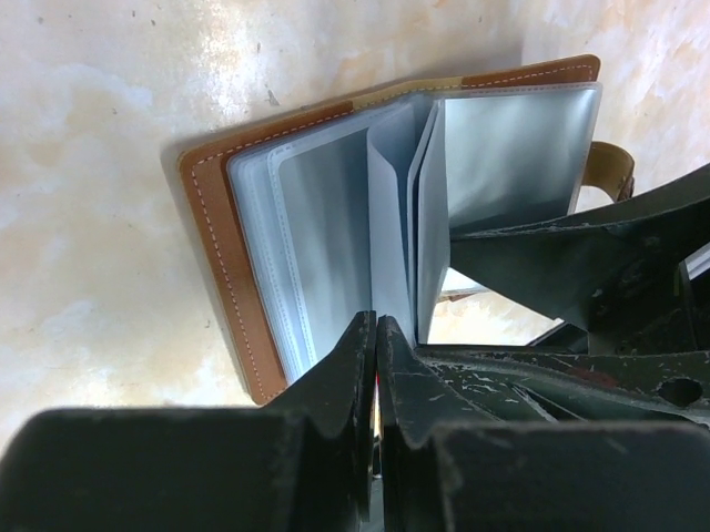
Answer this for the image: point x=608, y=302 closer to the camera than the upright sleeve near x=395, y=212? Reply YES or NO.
NO.
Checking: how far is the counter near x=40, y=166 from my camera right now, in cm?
About 11.4 cm from the camera.
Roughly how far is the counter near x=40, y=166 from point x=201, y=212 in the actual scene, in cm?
It comes to 4.0 cm.
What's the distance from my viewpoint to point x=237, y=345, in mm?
Somewhere near 169 mm.
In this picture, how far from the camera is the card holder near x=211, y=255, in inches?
Approximately 5.8 in.
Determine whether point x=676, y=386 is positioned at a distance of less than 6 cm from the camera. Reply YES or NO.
NO.
